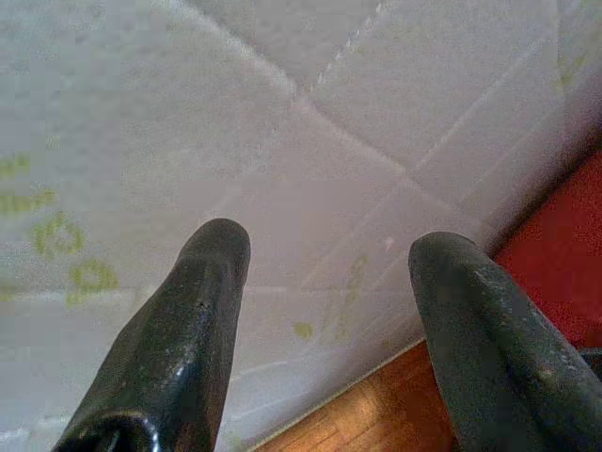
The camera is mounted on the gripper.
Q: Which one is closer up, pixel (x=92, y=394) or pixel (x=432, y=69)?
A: pixel (x=92, y=394)
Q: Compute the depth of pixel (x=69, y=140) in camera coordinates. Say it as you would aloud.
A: eleven centimetres
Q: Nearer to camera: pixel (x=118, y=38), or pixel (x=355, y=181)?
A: pixel (x=118, y=38)
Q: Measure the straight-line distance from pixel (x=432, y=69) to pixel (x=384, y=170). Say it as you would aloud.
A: five centimetres
